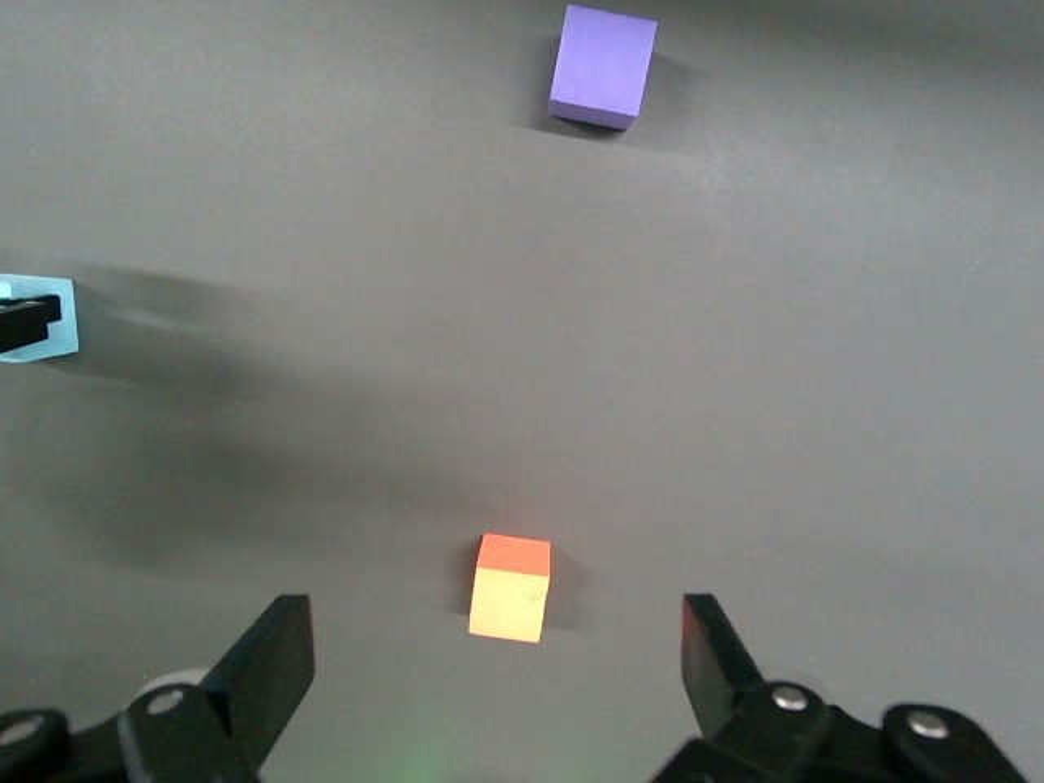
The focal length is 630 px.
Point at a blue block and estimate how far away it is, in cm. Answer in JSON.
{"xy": [17, 286], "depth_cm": 49.4}
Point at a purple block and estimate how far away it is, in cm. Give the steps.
Location: (607, 48)
Endpoints: (558, 60), (645, 76)
Size in the image = √((645 - 558)² + (76 - 60)²) = 88 px
Real size ≈ 5.9 cm
Distance = focal length · real size / size in the image = 630 · 5.9 / 88 = 42.2 cm
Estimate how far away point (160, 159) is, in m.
0.498
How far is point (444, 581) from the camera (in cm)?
58.0
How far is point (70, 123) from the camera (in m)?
0.494
